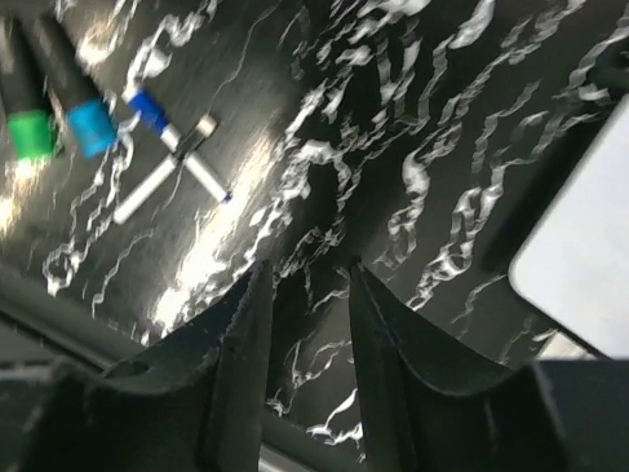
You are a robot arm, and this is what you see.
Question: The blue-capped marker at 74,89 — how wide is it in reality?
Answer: 2.6cm.

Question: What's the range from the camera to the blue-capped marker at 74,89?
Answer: 36.3cm.

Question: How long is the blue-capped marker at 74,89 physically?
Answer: 10.4cm.

